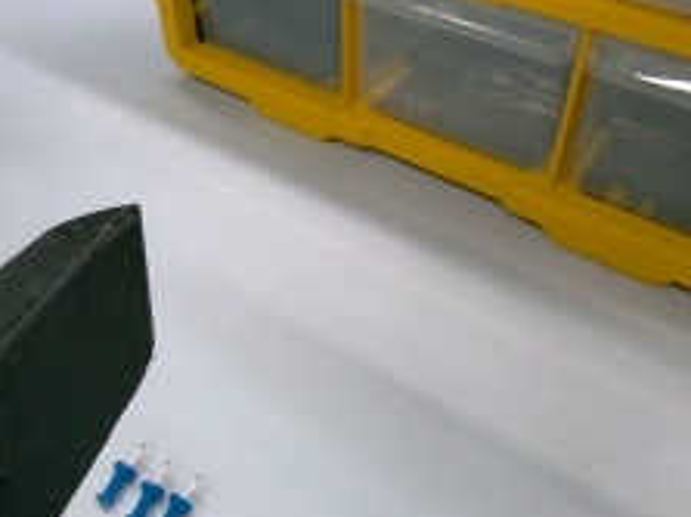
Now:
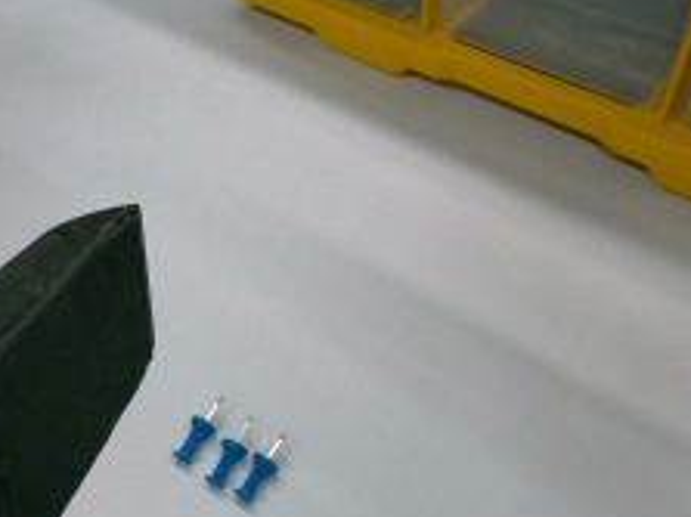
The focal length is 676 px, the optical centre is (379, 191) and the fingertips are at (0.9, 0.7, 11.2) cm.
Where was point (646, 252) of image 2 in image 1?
[538, 303]
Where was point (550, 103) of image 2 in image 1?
[456, 168]
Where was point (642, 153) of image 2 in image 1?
[536, 212]
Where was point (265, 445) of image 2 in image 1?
[182, 485]
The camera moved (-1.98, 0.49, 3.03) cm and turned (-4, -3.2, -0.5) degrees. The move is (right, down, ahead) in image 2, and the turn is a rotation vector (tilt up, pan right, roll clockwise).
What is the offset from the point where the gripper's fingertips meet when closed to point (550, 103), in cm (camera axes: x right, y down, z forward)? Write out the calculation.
Match in image 1: (456, 168)
Lens distortion: small
Without the rotation = (456, 168) rotated by (4, 3.2, 0.5) degrees = (495, 121)
Shift in x = 495 − 550 = -55 px
Pixels from centre = 495 − 379 = 116 px
Depth = (focal length × move right − pixels from centre × move ahead) ÷ shift = (676 × (-1.98) − 116 × 3.03) ÷ (-55) = (-1338.48 − 351.48) ÷ (-55) = -1689.96 ÷ (-55) = 30.7 cm
Right of the camera = (x − centre x) × depth ÷ focal length = (550 − 379) × 30.7 ÷ 676 = 7.8 cm
Down from the camera = (y − centre y) × depth ÷ focal length = (103 − 191) × 30.7 ÷ 676 = -4.0 cm
From the fingertips = (right, down, depth) − fingertips = (7.8, -4.0, 30.7) − (0.9, 0.7, 11.2) = (6.9, -4.7, 19.5) cm
Between the fingers? no
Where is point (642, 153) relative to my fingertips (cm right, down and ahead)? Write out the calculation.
Match in image 1: (536, 212)
Lens distortion: small
Without the rotation = (536, 212) rotated by (4, 3.2, 0.5) degrees = (576, 166)
Shift in x = 576 − 642 = -66 px
Pixels from centre = 576 − 379 = 197 px
Depth = (focal length × move right − pixels from centre × move ahead) ÷ shift = (676 × (-1.98) − 197 × 3.03) ÷ (-66) = (-1338.48 − 596.91) ÷ (-66) = -1935.39 ÷ (-66) = 29.3 cm
Right of the camera = (x − centre x) × depth ÷ focal length = (642 − 379) × 29.3 ÷ 676 = 11.4 cm
Down from the camera = (y − centre y) × depth ÷ focal length = (153 − 191) × 29.3 ÷ 676 = -1.6 cm
From the fingertips = (right, down, depth) − fingertips = (11.4, -1.6, 29.3) − (0.9, 0.7, 11.2) = (10.5, -2.3, 18.1) cm
Between the fingers? no
